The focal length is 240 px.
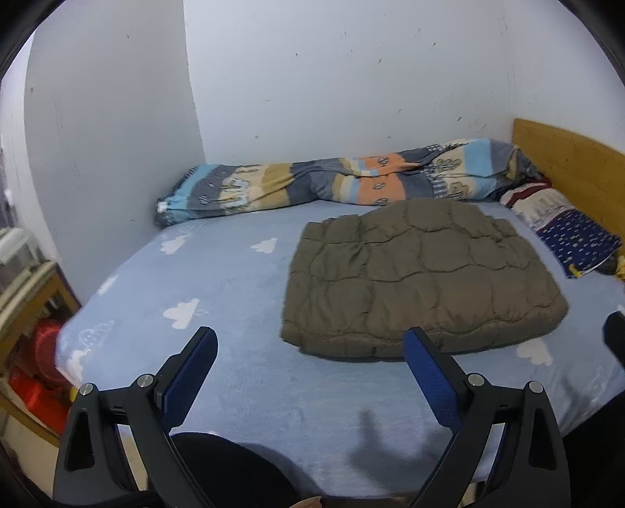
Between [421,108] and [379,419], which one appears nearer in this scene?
[379,419]

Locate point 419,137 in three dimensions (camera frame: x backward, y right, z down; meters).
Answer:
(-1.089, 0.592, -0.676)

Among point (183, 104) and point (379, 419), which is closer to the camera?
point (379, 419)

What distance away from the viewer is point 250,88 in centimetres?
104.0

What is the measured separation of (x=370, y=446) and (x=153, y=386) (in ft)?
0.928

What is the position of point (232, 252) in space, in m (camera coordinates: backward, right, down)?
(-0.656, -0.222, -0.025)

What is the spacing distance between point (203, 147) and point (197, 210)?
25.61 inches

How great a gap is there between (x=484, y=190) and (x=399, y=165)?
363 millimetres

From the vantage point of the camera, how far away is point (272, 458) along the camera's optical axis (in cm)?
22.4

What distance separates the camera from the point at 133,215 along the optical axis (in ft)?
2.490

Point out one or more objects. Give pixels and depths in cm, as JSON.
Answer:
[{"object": "olive-brown quilted jacket", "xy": [420, 277], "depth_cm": 34.0}, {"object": "blue cloud-print bed sheet", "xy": [219, 296], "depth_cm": 50.0}]

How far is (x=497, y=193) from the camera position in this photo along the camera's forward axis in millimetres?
782

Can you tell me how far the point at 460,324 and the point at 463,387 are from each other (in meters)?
0.268

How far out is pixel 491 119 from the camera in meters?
0.916

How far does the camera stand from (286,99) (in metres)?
1.068

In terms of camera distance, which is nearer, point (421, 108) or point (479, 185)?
point (479, 185)

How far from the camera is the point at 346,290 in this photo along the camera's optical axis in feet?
1.180

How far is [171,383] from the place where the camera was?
68 millimetres
